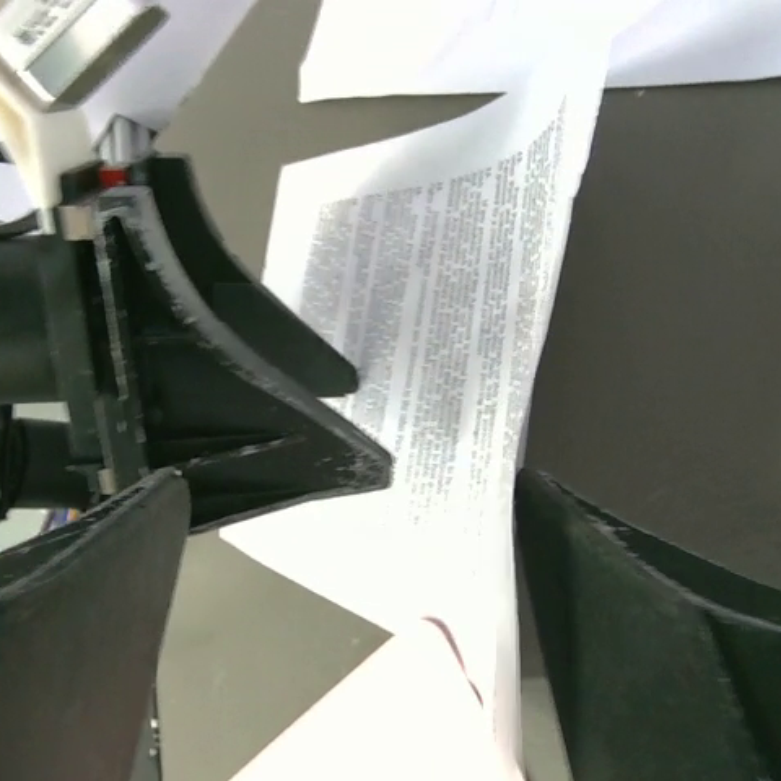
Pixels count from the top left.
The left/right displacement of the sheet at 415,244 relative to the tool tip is 25 mm right.
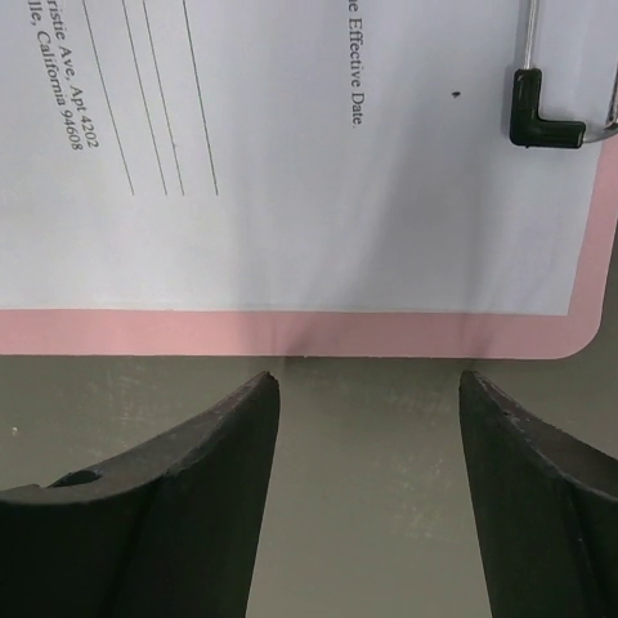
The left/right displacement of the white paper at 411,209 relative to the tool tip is 12 mm right.
